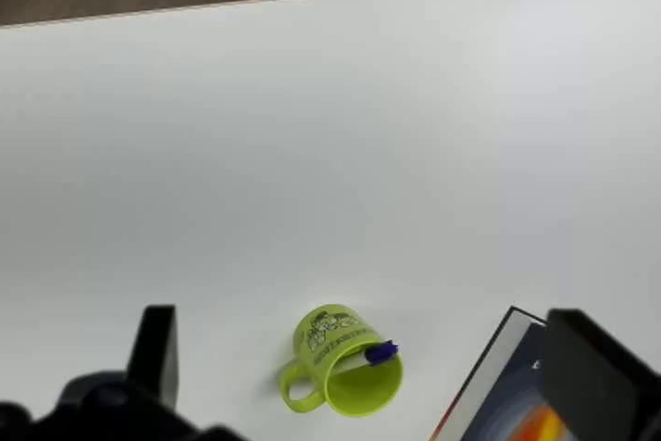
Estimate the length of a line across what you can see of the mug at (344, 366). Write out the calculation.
Real span: about 11.8 cm
Endpoints: (292, 349), (399, 384)
Span in the image = sqrt((399 - 292)^2 + (384 - 349)^2) = 113 px
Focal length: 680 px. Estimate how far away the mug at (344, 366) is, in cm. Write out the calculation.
Depth = focal length * real span / span in the image = 680 * 11.8 / 113 = 71.0 cm
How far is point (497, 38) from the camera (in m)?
0.696
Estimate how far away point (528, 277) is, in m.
0.813
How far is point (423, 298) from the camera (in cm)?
78.3
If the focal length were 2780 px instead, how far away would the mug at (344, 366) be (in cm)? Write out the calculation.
Depth = focal length * real span / span in the image = 2780 * 11.8 / 113 = 290.3 cm
